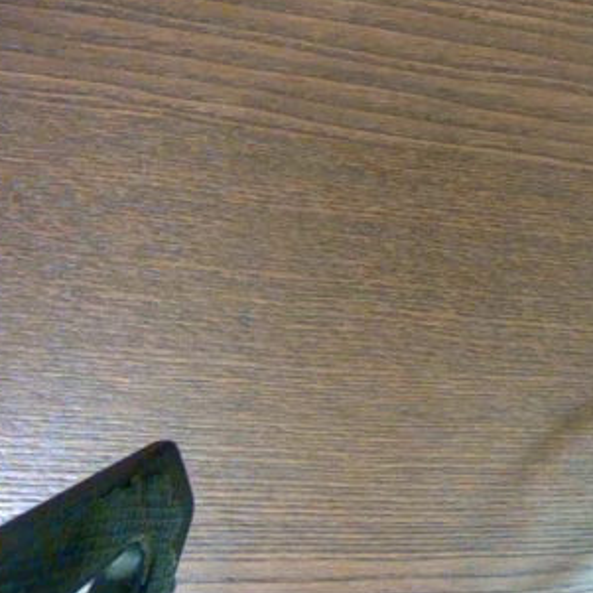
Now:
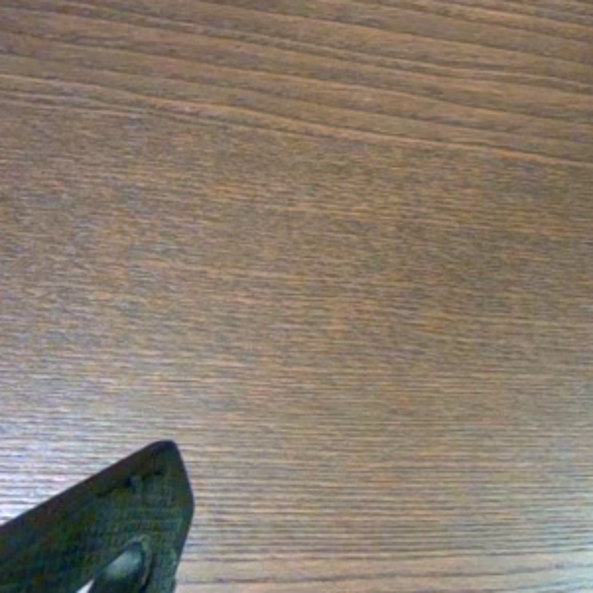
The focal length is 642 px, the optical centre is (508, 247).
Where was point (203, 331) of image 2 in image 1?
[216, 331]
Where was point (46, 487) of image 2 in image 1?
[57, 485]
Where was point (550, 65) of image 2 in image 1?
[564, 69]
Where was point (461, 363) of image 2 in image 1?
[473, 365]
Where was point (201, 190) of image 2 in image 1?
[216, 190]
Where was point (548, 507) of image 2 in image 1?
[558, 509]
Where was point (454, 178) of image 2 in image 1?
[467, 180]
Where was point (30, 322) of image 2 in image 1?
[44, 320]
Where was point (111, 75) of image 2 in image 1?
[127, 75]
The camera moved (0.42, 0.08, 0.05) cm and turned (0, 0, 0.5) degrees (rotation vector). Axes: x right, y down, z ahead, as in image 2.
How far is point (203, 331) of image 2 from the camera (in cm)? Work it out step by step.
In image 1: (216, 331)
Lens distortion: small
Corrected for the turn = (216, 331) rotated by (0, 0, -0.5) degrees = (217, 334)
Disparity in x = 217 - 203 = 14 px
Pixels from centre = 217 - 508 = -291 px
Depth = (focal length * move right - pixels from centre * move ahead) / disparity = (642 * 0.42 - (-291) * 0.05) / 14 = (269.64 - (-14.55)) / 14 = 284.19 / 14 = 20.3 cm
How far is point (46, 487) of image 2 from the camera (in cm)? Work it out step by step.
In image 1: (57, 485)
Lens distortion: too large to triangulate
Depth ≈ 19.6 cm
